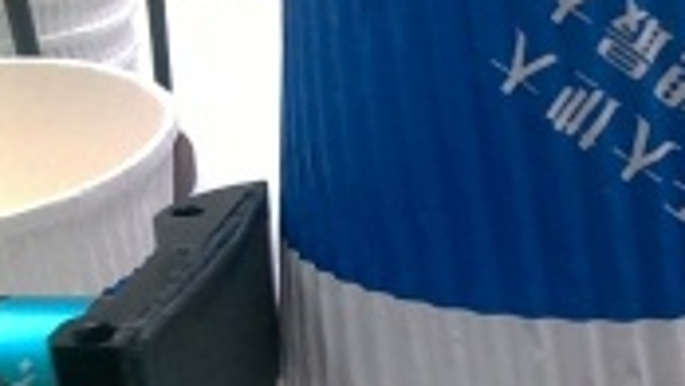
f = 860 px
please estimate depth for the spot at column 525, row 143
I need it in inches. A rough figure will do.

3 inches

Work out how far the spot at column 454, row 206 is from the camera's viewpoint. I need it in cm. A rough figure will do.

8 centimetres

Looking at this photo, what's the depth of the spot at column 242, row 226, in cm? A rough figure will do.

10 centimetres

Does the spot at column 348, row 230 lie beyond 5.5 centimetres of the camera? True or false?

true

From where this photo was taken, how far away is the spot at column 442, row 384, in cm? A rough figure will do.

8 centimetres

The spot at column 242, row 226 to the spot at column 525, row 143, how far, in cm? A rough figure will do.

4 centimetres

